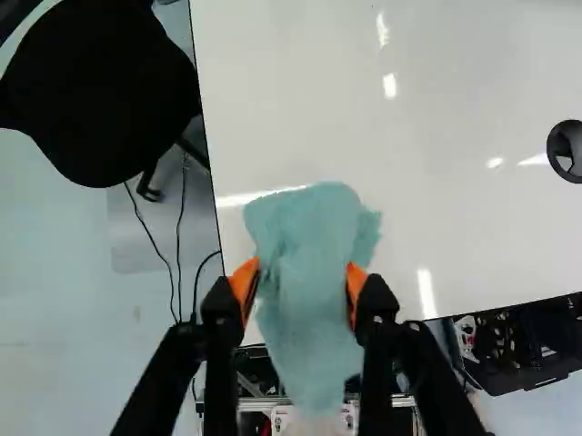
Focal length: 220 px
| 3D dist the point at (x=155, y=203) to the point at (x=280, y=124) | 106.9 cm |
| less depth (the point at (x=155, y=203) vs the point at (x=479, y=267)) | The point at (x=479, y=267) |
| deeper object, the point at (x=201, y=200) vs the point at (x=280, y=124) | The point at (x=201, y=200) |
